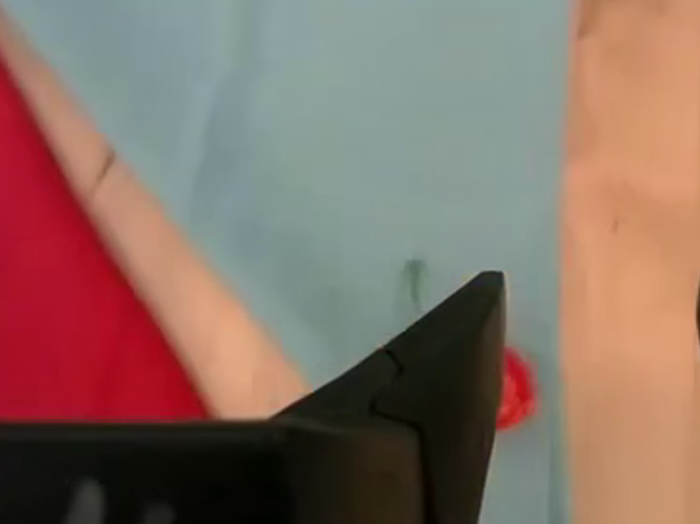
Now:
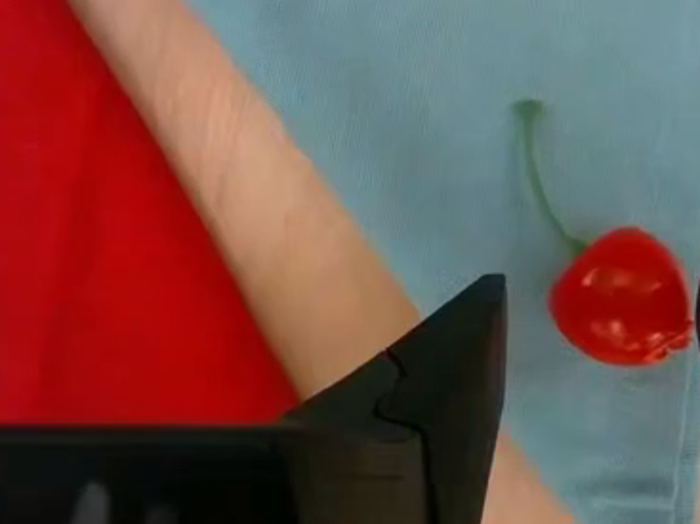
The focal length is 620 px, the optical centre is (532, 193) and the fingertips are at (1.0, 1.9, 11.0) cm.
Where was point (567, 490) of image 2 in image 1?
out of view
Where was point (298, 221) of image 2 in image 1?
[259, 379]
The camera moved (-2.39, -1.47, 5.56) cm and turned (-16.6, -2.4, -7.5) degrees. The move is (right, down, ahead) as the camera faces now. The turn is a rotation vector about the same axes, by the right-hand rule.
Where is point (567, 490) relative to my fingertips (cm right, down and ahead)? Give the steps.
Same point in image 1: out of view, so can't triangulate
Depth ≈ 11.1 cm
Right of the camera = (x − centre x) × depth ÷ focal length = (567 − 532) × 11.1 ÷ 620 = 0.6 cm
Down from the camera = (y − centre y) × depth ÷ focal length = (490 − 193) × 11.1 ÷ 620 = 5.3 cm
From the fingertips = (right, down, depth) − fingertips = (0.6, 5.3, 11.1) − (1.0, 1.9, 11.0) = (-0.4, 3.4, 0.1) cm
Between the fingers? no
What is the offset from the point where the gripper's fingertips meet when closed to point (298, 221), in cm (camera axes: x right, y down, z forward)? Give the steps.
Same point in image 1: (259, 379)
Lens distortion: small
With the camera's turn undone = (259, 379) rotated by (16.6, 2.4, 7.5) degrees = (289, 160)
Parallax in y = 160 − 221 = -61 px
Pixels from centre = 160 − 193 = -33 px
Depth = (focal length × move down − pixels from centre × move ahead) ÷ parallax = (620 × (-1.47) − (-33) × 5.56) ÷ (-61) = (-911.4 − (-183.48)) ÷ (-61) = -727.92 ÷ (-61) = 11.9 cm
Right of the camera = (x − centre x) × depth ÷ focal length = (298 − 532) × 11.9 ÷ 620 = -4.5 cm
Down from the camera = (y − centre y) × depth ÷ focal length = (221 − 193) × 11.9 ÷ 620 = 0.5 cm
From the fingertips = (right, down, depth) − fingertips = (-4.5, 0.5, 11.9) − (1.0, 1.9, 11.0) = (-5.5, -1.4, 0.9) cm
Between the fingers? no
